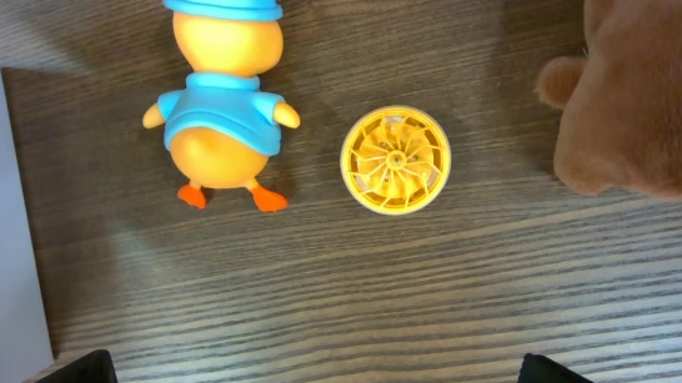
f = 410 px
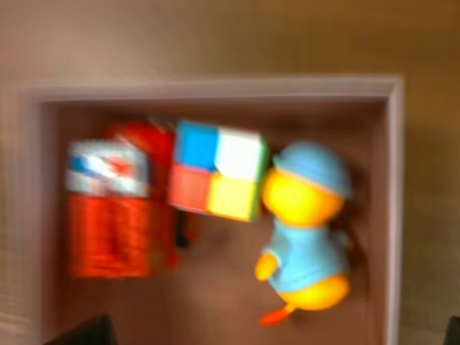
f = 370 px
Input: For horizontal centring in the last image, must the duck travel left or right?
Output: Left
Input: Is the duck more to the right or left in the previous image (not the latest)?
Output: Left
